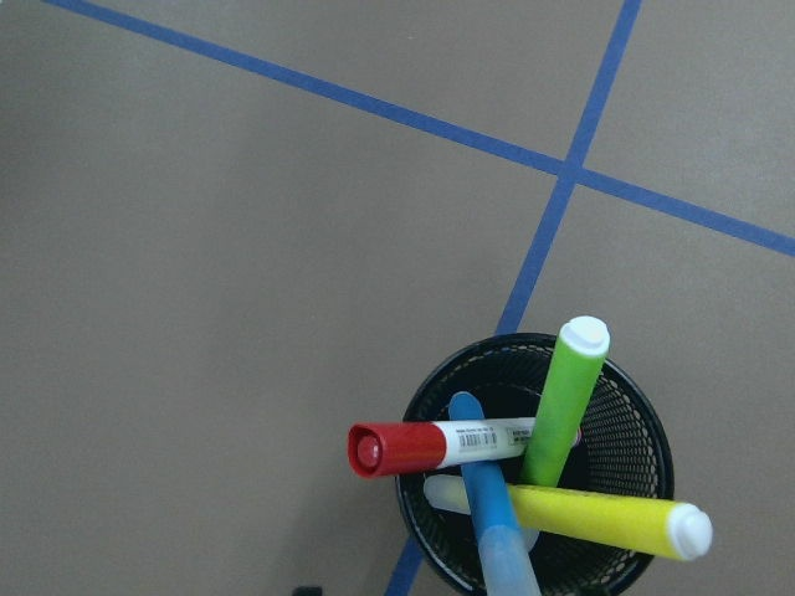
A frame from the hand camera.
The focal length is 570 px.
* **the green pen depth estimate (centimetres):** 18
